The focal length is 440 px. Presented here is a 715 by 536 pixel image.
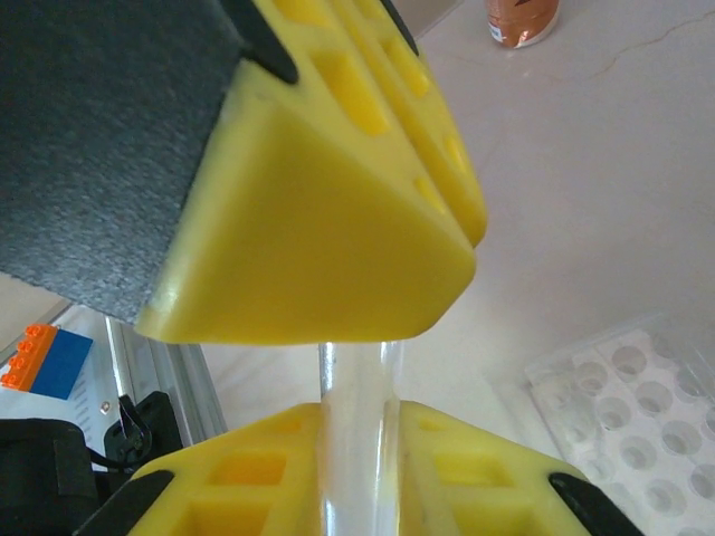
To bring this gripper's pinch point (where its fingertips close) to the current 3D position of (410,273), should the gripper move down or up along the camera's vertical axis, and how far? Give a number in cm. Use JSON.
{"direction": "up", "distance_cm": 3.3}

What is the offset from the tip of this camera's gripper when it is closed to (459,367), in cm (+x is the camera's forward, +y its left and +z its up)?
(18.9, -6.6, -3.1)

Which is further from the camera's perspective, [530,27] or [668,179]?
[530,27]

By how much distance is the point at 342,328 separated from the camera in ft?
0.18

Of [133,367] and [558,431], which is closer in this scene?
[558,431]

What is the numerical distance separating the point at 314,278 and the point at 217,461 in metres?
0.04

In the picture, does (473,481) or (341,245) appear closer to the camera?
(341,245)

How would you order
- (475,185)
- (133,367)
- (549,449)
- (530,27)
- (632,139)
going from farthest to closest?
(133,367) → (530,27) → (632,139) → (549,449) → (475,185)

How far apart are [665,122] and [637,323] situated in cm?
14.6

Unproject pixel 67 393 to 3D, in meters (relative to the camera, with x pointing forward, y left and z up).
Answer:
(0.440, 0.292, -0.127)

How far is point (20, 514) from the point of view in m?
0.21

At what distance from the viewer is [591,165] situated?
30.4 cm

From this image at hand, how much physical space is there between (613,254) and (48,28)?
0.30m

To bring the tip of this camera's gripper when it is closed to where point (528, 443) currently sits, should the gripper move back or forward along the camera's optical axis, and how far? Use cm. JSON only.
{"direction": "forward", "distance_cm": 15.3}

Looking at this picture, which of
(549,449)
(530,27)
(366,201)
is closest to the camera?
(366,201)

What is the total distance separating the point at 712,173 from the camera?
0.874ft

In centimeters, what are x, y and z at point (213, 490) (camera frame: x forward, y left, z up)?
(5.9, 1.9, -3.0)

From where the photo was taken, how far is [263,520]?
0.182 ft

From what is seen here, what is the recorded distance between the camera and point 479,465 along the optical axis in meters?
0.07

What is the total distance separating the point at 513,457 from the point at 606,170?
29.0cm

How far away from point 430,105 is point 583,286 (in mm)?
240

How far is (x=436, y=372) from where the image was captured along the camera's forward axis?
0.29m

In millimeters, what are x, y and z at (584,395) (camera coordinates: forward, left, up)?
(244, -129, -72)

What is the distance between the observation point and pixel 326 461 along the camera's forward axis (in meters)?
0.08

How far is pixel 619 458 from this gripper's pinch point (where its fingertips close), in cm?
19.9

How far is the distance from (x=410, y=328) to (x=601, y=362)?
0.22 meters

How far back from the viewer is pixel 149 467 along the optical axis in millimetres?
66
